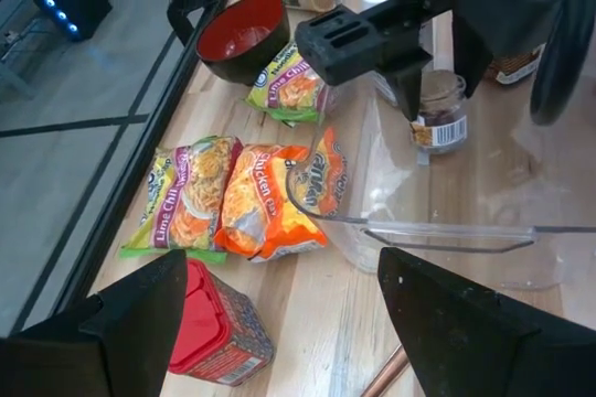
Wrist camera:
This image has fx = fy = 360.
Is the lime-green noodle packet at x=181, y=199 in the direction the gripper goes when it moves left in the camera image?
yes
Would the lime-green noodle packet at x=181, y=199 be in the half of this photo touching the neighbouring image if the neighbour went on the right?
no
